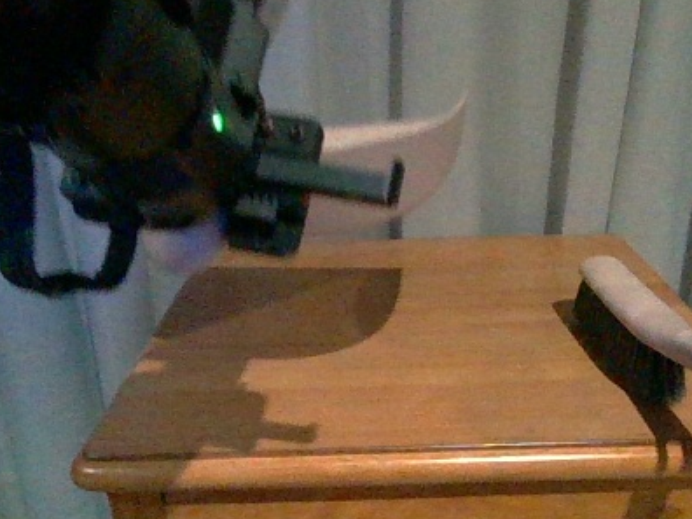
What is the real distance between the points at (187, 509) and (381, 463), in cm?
13.8
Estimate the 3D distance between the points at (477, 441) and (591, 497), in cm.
9.7
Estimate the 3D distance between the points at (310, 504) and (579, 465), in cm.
18.5
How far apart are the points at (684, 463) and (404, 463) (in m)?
0.185
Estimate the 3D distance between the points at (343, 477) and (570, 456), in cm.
15.5
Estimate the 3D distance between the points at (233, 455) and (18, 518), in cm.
67.8
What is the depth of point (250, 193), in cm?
26.9
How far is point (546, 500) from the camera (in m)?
0.478
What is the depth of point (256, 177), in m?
0.270
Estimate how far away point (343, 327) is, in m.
0.683
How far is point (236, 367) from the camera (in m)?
0.561
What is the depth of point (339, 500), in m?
0.457
